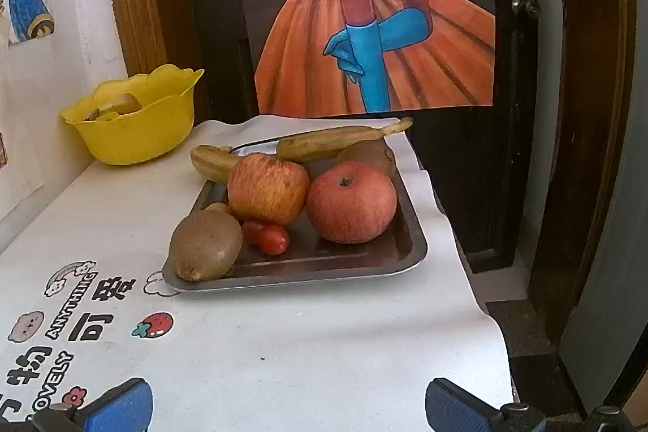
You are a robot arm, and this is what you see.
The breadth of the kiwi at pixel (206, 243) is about 5.6 centimetres.
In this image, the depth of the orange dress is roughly 88.3 centimetres.
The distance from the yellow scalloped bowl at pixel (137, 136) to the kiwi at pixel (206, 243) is 31.1 centimetres.
